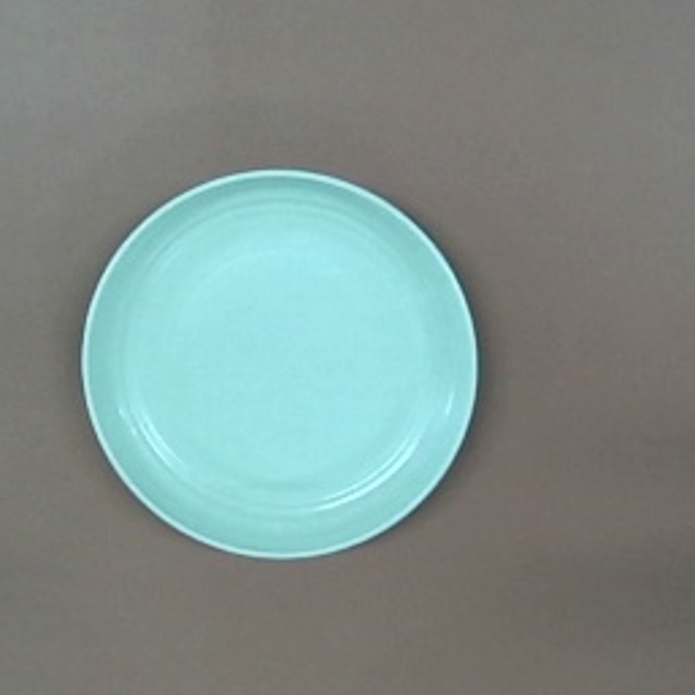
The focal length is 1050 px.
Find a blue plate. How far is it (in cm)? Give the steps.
Position in the image: (279, 331)
Edge pixels: (141, 225), (417, 501)
Size in pixels = √((417 − 141)² + (501 − 225)²) = 390 px
Actual size ≈ 19.8 cm
Distance from the camera = focal length × actual size ÷ size in pixels = 1050 × 19.8 ÷ 390 = 53.3 cm
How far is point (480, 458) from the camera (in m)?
0.562
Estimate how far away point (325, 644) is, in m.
0.582
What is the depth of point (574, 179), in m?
0.537
